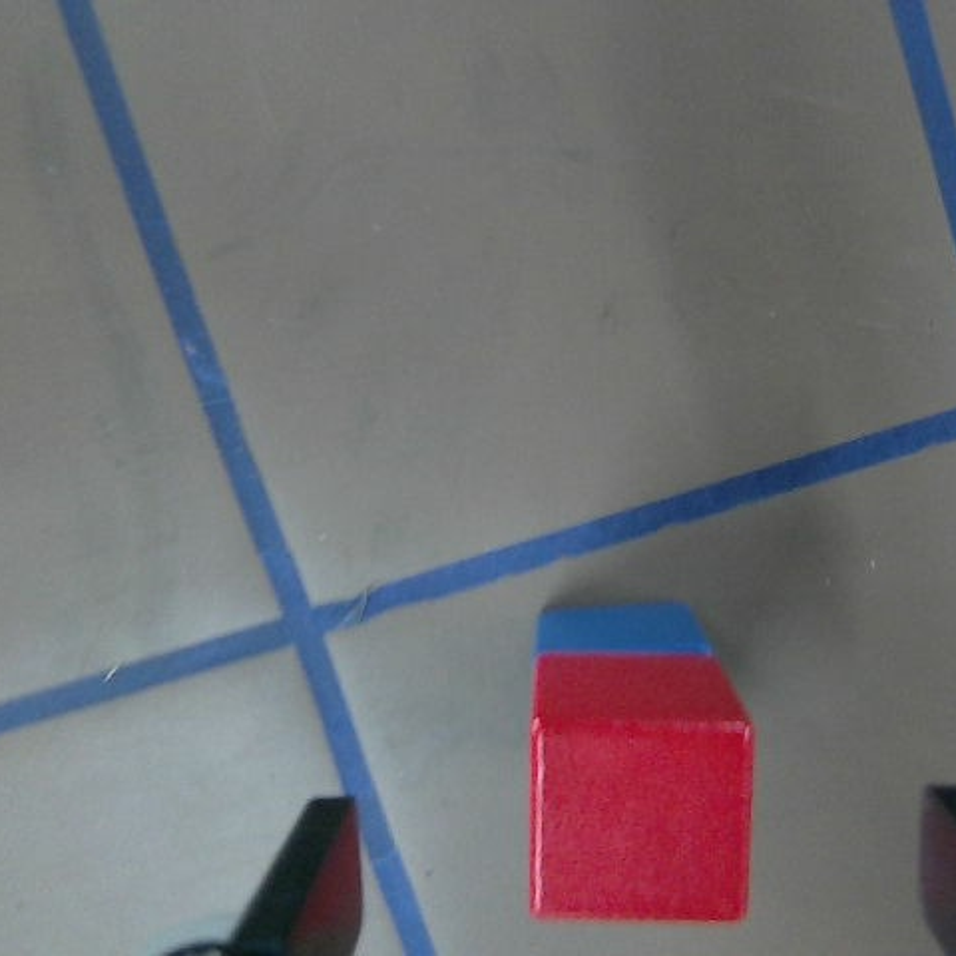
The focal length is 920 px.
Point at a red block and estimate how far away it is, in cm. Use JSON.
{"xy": [638, 735], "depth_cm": 19.8}
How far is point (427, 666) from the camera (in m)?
0.301
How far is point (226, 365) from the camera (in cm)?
28.8
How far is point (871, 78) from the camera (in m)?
0.279
